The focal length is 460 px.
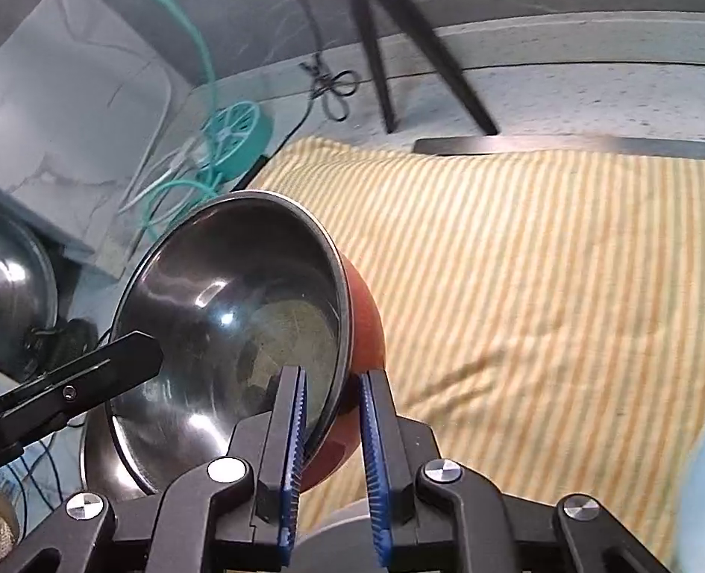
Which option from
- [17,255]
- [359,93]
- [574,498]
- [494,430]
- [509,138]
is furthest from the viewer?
[17,255]

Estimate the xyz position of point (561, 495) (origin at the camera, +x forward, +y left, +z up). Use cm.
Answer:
(19.7, -10.6, -10.5)

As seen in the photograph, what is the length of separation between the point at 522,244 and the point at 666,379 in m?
0.122

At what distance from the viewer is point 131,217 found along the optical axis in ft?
1.857

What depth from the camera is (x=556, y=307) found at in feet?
0.792

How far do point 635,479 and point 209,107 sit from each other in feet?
2.242

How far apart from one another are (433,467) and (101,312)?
0.588 m

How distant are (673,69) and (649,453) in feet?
1.036

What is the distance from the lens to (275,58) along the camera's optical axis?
0.511 meters

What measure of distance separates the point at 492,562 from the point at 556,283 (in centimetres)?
21.7

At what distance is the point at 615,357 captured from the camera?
8.33 inches

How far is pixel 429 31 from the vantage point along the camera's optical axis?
0.981 ft

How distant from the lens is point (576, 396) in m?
0.214

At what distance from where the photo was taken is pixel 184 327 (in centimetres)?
17.5

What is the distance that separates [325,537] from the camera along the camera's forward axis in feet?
0.640

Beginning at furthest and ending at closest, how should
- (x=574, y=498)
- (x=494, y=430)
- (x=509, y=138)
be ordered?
(x=509, y=138)
(x=494, y=430)
(x=574, y=498)

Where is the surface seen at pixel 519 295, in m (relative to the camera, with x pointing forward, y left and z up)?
(0.256, -0.098, -0.006)

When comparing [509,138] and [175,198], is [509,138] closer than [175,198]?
Yes

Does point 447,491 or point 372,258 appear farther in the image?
point 372,258

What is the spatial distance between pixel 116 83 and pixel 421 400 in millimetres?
559

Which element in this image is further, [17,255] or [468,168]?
[17,255]

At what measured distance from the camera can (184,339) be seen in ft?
0.573

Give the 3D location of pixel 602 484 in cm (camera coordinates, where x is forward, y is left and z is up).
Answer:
(18.8, -12.5, -9.9)
